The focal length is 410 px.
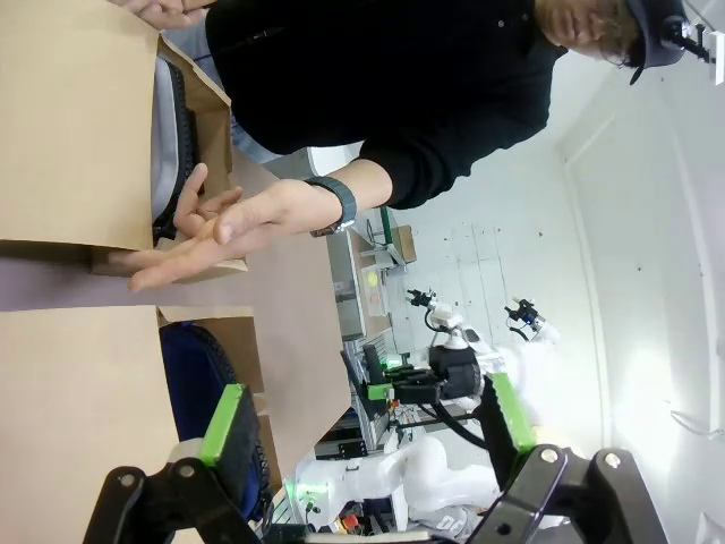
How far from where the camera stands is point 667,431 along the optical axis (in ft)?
6.482

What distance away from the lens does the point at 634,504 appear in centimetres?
6.9

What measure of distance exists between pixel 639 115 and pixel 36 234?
2.758m

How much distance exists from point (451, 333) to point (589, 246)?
2.893 m

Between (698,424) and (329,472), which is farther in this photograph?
(698,424)

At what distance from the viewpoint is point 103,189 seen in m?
0.267

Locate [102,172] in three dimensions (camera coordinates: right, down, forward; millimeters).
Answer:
(-200, -81, 266)

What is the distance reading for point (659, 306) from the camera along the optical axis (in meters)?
2.081

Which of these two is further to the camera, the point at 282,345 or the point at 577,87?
the point at 577,87

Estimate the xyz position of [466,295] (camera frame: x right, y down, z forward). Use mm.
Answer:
(829, 137, 3214)

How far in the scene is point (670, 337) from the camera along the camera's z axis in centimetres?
197.3

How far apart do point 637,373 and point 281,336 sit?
8.879 ft

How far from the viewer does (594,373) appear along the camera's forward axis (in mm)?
2974

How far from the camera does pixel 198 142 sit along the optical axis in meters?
0.516

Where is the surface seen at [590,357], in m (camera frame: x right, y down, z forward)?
(1.884, 0.655, 2.991)

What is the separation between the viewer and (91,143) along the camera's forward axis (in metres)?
0.256

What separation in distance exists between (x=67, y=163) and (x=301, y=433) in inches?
26.15

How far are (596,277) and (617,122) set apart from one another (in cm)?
125.4

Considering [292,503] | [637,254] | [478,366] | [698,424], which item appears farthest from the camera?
[637,254]

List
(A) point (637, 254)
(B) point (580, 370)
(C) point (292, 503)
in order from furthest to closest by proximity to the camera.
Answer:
1. (B) point (580, 370)
2. (A) point (637, 254)
3. (C) point (292, 503)

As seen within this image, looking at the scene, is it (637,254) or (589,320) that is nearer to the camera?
(637,254)

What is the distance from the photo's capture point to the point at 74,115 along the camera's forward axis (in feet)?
0.785

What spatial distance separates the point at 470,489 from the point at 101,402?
34.36 inches
